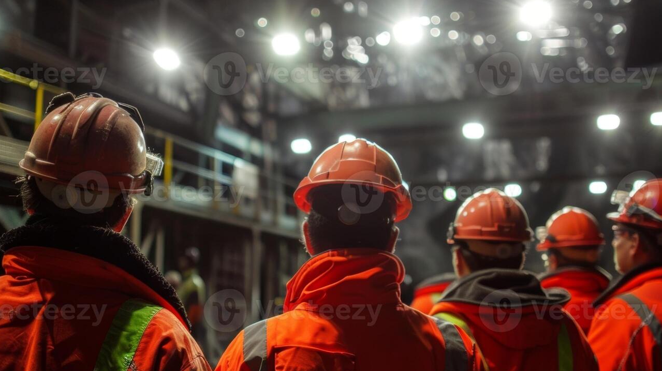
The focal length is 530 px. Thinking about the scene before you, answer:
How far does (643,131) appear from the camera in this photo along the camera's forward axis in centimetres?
1336

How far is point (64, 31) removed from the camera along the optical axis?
953cm

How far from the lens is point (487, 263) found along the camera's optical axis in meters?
2.72

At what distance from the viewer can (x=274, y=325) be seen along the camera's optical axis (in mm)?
1596

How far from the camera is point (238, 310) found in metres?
11.7

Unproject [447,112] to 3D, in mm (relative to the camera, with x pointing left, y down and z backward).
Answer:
(-2580, -1610, -11737)

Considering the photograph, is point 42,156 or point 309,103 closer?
point 42,156

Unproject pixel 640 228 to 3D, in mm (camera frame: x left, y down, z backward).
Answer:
(-1758, 246, -2981)

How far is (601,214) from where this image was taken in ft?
56.0

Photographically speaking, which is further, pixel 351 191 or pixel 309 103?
pixel 309 103

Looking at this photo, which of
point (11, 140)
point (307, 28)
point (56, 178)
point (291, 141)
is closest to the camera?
point (56, 178)

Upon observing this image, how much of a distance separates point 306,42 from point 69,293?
484 inches

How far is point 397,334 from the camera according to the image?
5.19 feet

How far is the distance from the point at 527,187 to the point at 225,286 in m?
11.1

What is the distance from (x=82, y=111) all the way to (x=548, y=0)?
10353mm

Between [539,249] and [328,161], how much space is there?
2.96m

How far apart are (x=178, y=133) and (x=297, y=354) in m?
11.2

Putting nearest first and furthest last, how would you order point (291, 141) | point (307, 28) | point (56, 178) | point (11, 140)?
point (56, 178)
point (11, 140)
point (307, 28)
point (291, 141)

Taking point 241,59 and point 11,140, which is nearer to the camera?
point 11,140

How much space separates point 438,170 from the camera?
1968 cm

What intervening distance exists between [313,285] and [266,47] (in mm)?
10773

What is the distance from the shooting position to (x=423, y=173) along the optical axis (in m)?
18.7

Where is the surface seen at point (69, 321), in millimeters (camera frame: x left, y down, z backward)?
(599, 312, -1197)
